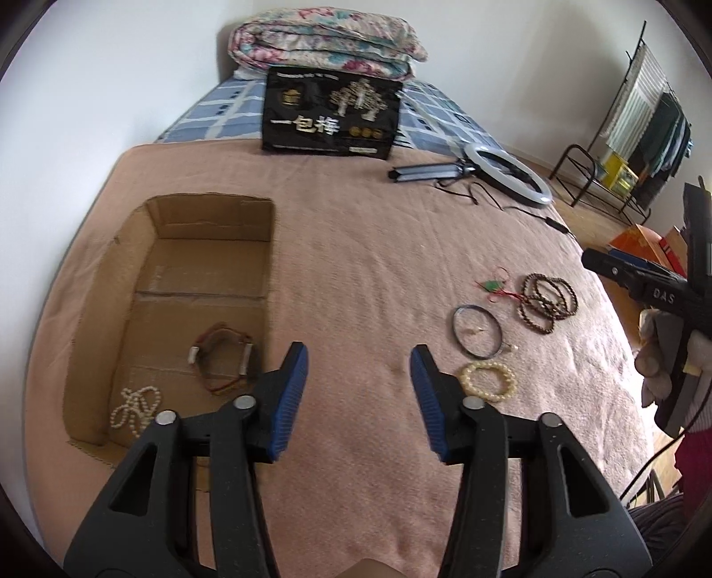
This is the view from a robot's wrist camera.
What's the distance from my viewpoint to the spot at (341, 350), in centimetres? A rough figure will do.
25 centimetres
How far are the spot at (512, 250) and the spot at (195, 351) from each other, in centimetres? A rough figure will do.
45 centimetres
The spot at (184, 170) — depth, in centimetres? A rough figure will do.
36 centimetres
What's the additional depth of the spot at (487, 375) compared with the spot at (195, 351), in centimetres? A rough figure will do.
6 centimetres
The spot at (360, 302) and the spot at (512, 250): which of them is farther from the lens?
The spot at (512, 250)
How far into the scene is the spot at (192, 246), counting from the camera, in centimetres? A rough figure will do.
27 centimetres
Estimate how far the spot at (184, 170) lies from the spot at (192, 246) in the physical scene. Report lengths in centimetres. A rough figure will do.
19 centimetres
